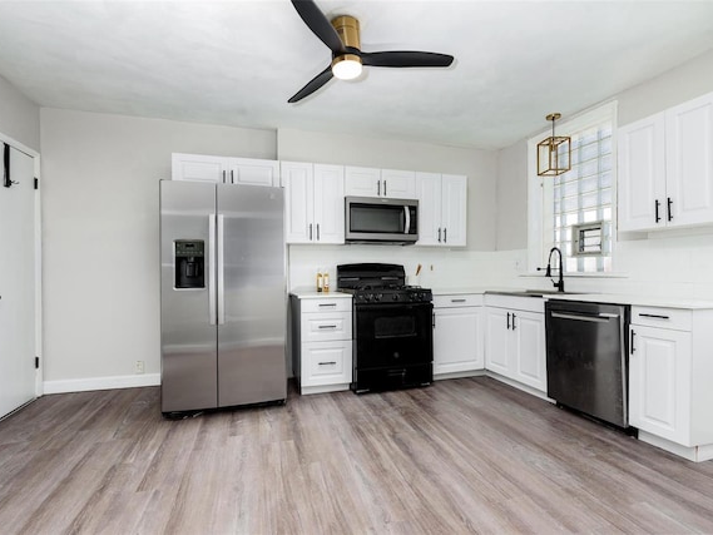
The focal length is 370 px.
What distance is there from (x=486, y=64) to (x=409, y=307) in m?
2.08

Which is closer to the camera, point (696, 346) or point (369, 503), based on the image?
point (369, 503)

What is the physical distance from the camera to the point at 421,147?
14.5ft

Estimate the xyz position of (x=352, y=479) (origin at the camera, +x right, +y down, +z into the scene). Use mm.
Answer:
(-25, 1169, 2026)

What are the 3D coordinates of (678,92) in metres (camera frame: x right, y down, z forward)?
(2.38, -1.30, 2.82)

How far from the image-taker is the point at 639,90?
3.08 metres

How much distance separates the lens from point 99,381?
136 inches

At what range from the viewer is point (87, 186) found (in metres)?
3.43

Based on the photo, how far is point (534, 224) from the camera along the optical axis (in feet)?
13.6

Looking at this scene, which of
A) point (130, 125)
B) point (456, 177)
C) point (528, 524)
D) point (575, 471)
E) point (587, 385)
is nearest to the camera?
point (528, 524)

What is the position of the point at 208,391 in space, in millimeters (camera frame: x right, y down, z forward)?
(-1182, 988, 2876)

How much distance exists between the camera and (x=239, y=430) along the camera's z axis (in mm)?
2631

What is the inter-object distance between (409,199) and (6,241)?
354 centimetres

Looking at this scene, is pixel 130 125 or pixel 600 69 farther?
pixel 130 125

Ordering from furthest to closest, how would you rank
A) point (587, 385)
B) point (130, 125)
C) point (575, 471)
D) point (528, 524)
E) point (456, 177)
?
point (456, 177)
point (130, 125)
point (587, 385)
point (575, 471)
point (528, 524)

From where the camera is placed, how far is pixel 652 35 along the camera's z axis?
242 centimetres

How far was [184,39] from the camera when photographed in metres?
2.33

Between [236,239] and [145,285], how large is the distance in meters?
1.35

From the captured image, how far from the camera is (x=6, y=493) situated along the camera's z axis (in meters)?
1.84

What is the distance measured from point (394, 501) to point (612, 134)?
135 inches

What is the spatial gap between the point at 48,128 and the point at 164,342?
2421 millimetres

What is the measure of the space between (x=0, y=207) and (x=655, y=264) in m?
5.12
